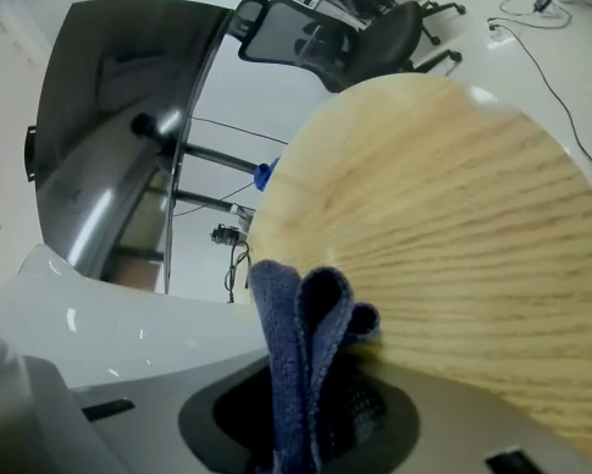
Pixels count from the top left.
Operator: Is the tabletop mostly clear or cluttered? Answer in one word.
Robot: Clear
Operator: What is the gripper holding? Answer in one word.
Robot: Cloth
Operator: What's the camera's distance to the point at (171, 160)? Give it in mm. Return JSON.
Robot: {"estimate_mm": 579}
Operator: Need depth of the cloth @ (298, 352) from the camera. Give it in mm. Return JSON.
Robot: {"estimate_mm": 73}
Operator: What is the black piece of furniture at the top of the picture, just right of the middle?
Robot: An office chair
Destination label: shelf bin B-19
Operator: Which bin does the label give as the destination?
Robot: B-19
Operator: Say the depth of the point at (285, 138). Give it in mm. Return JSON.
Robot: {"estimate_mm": 1225}
